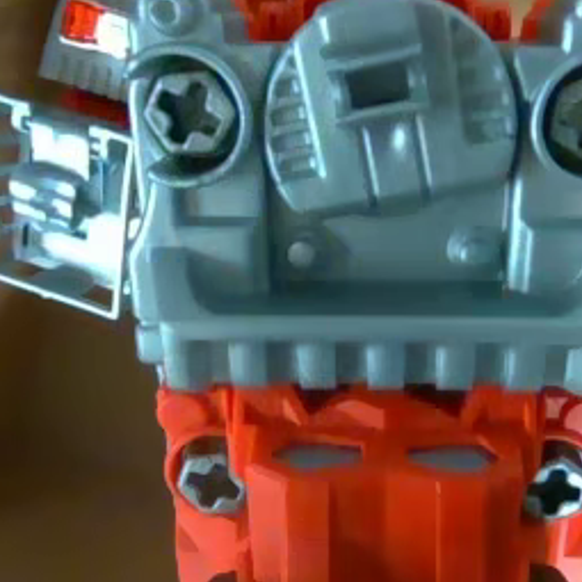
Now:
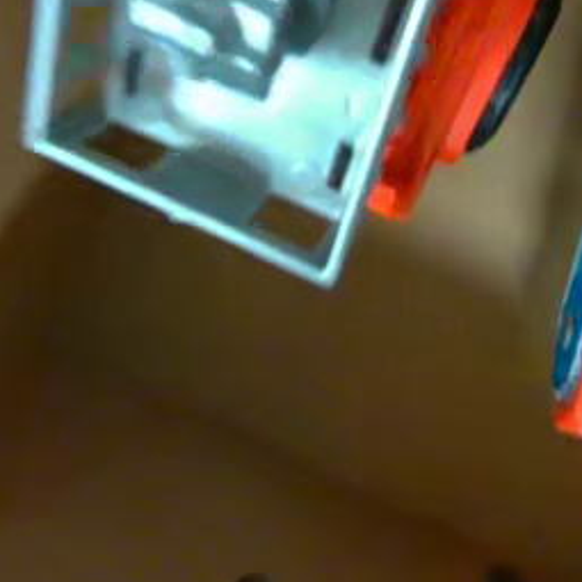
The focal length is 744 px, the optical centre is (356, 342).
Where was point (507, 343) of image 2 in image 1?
hidden
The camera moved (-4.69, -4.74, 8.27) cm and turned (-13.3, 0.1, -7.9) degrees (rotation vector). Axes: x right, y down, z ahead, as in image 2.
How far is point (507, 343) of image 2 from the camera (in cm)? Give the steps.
Same point in image 1: hidden, so can't triangulate
Depth by eye ≈ 17.4 cm
